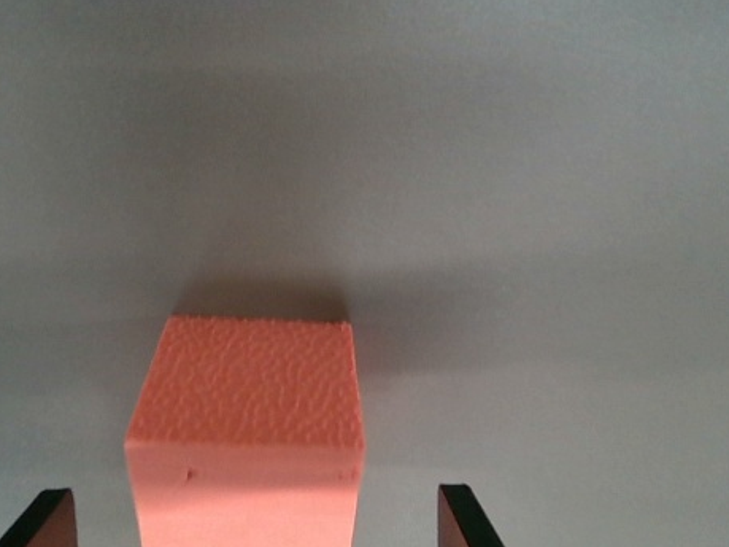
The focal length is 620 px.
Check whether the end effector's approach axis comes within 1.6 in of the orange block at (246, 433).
Yes.
